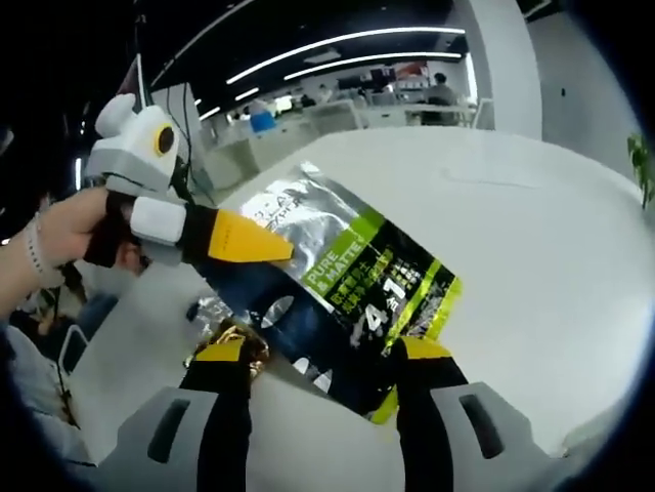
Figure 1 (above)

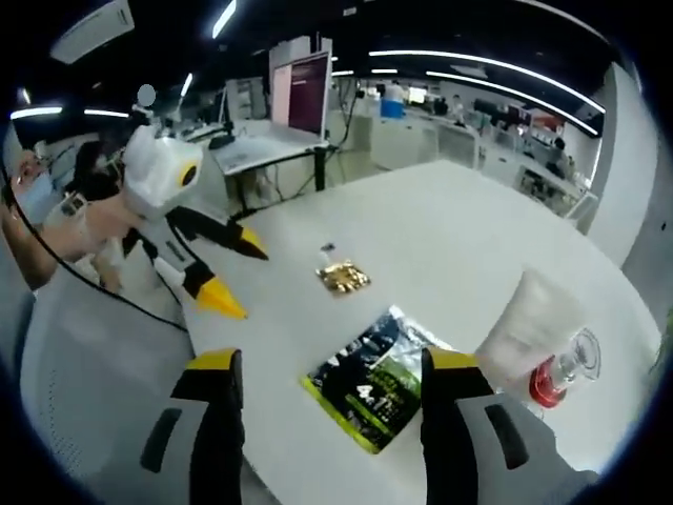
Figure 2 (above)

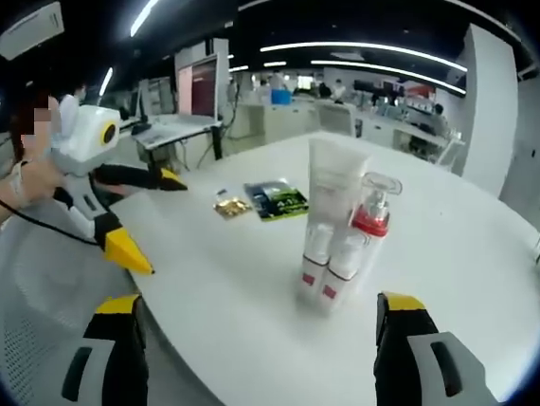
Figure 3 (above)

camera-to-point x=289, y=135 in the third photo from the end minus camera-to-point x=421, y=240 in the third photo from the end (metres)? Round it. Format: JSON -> {"value_m": 2.0}
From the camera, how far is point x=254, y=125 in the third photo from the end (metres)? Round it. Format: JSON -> {"value_m": 2.4}
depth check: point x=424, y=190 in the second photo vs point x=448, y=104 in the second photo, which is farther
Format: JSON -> {"value": "point x=448, y=104 in the second photo"}
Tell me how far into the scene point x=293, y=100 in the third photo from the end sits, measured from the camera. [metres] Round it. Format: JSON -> {"value_m": 4.0}
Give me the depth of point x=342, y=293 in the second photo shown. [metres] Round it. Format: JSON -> {"value_m": 0.3}
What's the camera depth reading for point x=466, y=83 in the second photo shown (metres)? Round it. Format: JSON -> {"value_m": 3.1}
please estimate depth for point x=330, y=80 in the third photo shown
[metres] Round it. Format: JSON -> {"value_m": 4.5}
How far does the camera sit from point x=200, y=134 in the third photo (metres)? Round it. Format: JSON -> {"value_m": 0.6}
